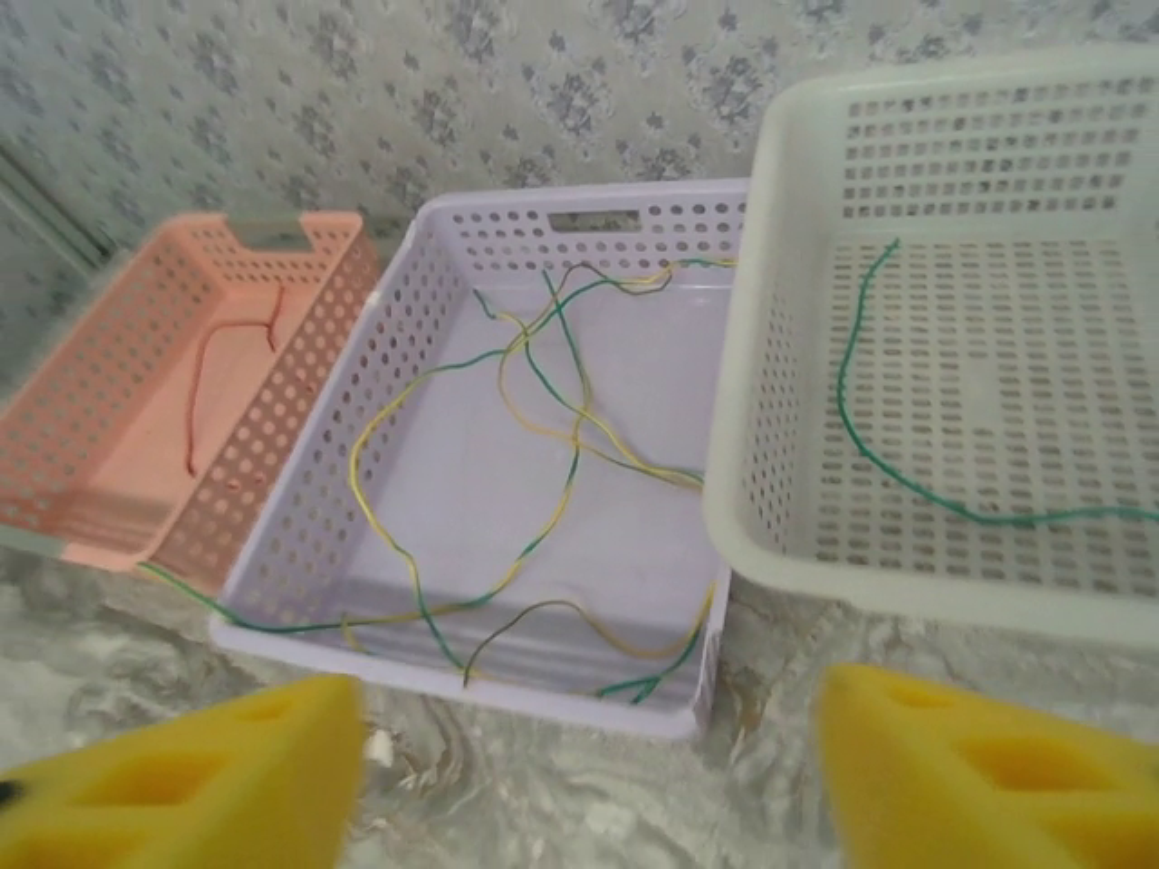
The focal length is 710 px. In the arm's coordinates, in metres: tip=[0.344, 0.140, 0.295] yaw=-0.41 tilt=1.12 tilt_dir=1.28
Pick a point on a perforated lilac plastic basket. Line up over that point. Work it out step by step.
Perforated lilac plastic basket: pixel (319, 515)
Spot straight below the gripper: below the picture
Offset right in the picture ≈ -0.220 m
Offset up in the picture ≈ 0.195 m
Picture right, in the arm's axes = (cos(yaw), sin(yaw)) = (cos(-0.41), sin(-0.41)) = (0.917, -0.399)
Picture up, in the arm's axes = (-sin(yaw), cos(yaw)) = (0.399, 0.917)
Move = offset right × picture right + offset up × picture up = -0.220 × (0.917, -0.399) + 0.195 × (0.399, 0.917) = (-0.124, 0.267) m
Goal = tip + move = (0.344, 0.140) + (-0.124, 0.267) = (0.220, 0.407) m
Distance to move = √((-0.124)² + 0.267²) = 0.294 m
Lined up before moving (within 0.02 m)? 0.294 ≥ 0.02, so no
